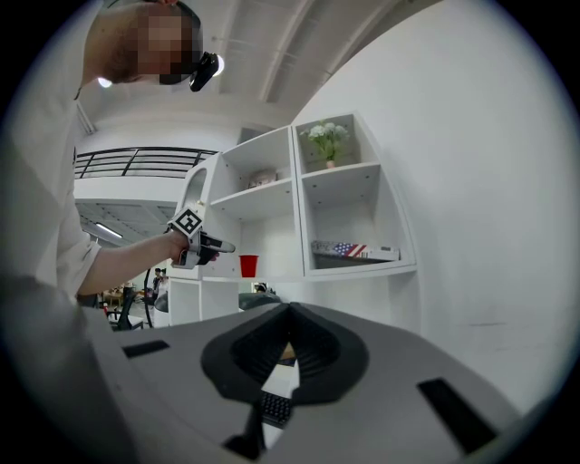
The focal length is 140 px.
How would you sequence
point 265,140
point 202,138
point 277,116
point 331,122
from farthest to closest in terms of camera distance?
point 277,116
point 202,138
point 265,140
point 331,122

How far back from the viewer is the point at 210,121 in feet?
8.54

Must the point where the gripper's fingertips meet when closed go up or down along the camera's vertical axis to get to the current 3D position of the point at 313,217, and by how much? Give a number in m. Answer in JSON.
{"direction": "up", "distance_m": 0.115}

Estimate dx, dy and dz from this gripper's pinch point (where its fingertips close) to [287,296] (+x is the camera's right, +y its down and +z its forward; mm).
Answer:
(-28, 674, 1352)

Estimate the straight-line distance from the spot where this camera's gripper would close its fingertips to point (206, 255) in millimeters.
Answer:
357

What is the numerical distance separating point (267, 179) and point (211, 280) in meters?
0.56

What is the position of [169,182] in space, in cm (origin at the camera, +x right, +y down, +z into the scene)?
(-201.6, -82.9, 174.4)

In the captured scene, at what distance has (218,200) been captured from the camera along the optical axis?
1.749 feet

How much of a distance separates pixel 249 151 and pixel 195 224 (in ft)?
1.72

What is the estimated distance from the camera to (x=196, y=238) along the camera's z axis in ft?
1.01

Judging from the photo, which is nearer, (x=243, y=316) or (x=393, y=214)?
(x=243, y=316)

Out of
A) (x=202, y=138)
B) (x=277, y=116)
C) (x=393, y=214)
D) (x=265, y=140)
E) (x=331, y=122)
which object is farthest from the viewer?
(x=277, y=116)

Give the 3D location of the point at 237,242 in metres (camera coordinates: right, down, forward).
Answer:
(-0.286, 0.053, 0.708)

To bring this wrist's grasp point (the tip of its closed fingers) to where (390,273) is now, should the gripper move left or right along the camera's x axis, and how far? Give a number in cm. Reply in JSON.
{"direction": "right", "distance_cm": 24.2}

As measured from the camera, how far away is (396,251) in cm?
31.7

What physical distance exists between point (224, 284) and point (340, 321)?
616 millimetres

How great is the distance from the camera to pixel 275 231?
0.68m

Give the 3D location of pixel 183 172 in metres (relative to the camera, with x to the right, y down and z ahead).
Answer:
(-2.036, -1.139, 2.079)

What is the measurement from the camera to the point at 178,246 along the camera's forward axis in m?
0.29

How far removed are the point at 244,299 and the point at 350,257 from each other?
122.4cm

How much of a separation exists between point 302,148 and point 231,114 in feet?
12.37

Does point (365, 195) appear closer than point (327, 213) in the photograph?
Yes

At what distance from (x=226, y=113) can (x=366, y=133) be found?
4.05 metres

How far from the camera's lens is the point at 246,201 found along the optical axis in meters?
0.55

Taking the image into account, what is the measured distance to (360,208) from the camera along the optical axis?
569 millimetres

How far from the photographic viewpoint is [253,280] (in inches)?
15.24

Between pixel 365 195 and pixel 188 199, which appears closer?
pixel 365 195
